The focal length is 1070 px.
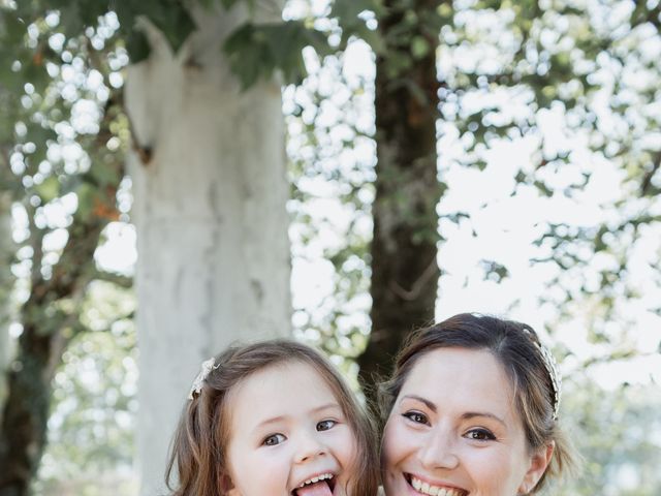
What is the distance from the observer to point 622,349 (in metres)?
5.92

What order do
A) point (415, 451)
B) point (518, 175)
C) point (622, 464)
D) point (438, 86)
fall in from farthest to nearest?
point (622, 464), point (438, 86), point (518, 175), point (415, 451)

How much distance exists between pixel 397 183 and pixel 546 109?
1.07 metres

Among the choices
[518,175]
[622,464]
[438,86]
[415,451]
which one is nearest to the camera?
[415,451]

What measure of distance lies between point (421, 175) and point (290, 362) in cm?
278

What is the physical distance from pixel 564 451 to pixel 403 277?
8.71 ft

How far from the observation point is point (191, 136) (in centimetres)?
362

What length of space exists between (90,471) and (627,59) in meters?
16.5

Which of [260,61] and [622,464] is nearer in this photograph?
[260,61]

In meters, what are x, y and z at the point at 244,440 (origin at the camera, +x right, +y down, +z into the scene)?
(-0.22, 0.49, 2.73)

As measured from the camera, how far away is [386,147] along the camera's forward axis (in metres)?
5.70

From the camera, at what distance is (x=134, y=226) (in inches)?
151

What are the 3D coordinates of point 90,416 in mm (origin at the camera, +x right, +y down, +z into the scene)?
(-2921, 2054, 13047)

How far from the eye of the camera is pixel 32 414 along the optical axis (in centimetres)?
898

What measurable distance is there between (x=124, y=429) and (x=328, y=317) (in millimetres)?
7585

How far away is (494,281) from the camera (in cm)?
470

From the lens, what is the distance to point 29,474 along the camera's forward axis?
30.0 ft

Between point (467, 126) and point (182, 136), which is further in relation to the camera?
point (467, 126)

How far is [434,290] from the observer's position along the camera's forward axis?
5.61m

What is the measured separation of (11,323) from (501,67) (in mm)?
5565

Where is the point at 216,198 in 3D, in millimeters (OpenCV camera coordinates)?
(-384, -165, 3607)

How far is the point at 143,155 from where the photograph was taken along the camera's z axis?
368 centimetres

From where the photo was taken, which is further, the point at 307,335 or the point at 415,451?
the point at 307,335
